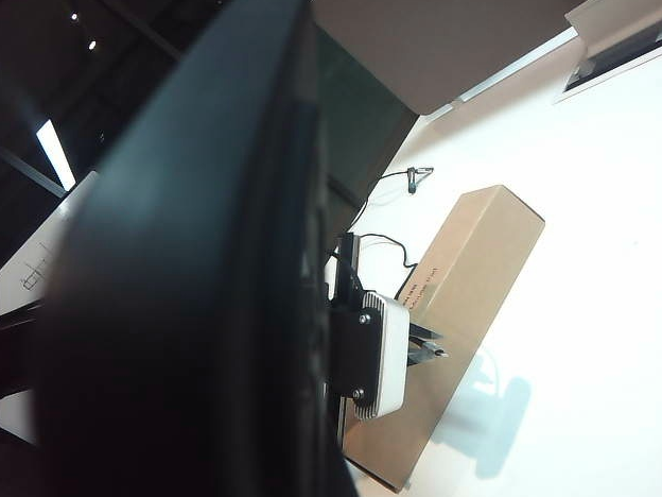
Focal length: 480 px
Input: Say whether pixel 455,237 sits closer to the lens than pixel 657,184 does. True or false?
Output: False
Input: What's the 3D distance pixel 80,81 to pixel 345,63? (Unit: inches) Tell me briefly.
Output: Straight-line distance, pixel 80,81 to pixel 345,63: 67.5 inches.
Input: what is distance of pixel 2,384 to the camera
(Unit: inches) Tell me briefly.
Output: Relative to the camera, pixel 2,384 sits at a depth of 13.3 inches.
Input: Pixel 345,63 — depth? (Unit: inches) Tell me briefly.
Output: The z-distance from the camera to pixel 345,63 is 126.0 inches.
